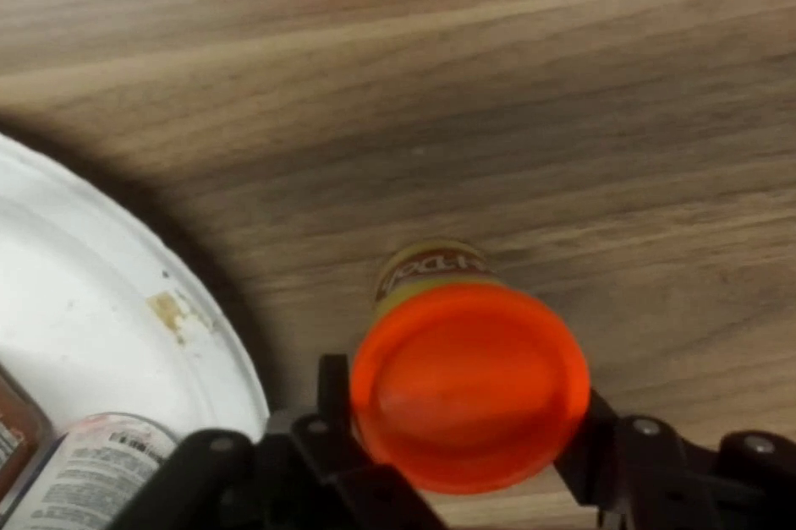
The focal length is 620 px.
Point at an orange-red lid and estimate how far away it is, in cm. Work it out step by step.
Position in the image: (469, 374)
Edges: (351, 388), (589, 388)
Apparent size = 589 - 351 = 238 px
Real size: about 5.1 cm
Depth = focal length * real size / apparent size = 620 * 5.1 / 238 = 13.3 cm
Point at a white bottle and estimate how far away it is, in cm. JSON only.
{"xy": [108, 455], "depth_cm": 18.4}
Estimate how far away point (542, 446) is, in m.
0.137
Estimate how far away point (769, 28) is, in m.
0.151
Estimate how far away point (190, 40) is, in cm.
15.6
